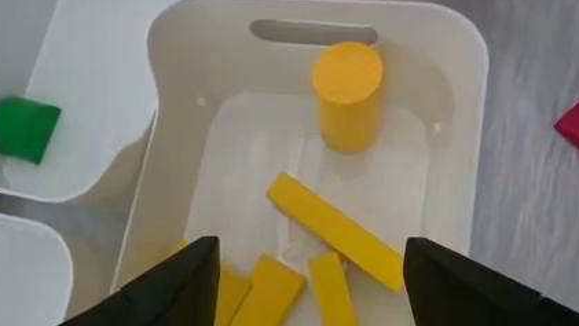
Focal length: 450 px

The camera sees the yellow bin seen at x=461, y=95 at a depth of 190mm.
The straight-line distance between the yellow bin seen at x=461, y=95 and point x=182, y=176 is 139mm.
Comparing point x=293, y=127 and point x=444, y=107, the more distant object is point x=293, y=127.
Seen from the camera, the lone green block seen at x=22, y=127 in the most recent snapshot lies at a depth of 259mm.
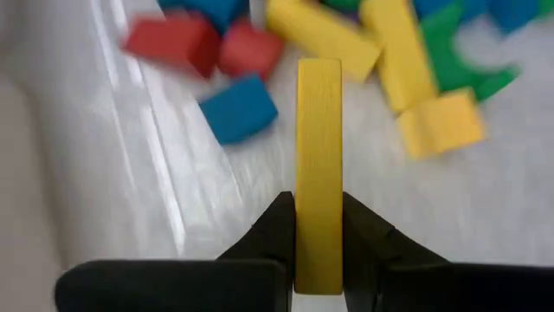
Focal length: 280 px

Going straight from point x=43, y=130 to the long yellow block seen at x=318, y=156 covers 178mm.
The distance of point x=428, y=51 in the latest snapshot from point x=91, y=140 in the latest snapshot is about 215mm.
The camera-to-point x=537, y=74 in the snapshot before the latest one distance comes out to 245mm.
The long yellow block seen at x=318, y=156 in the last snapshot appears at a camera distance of 86mm.
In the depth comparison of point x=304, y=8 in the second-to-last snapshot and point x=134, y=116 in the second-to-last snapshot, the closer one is point x=304, y=8 in the second-to-last snapshot.
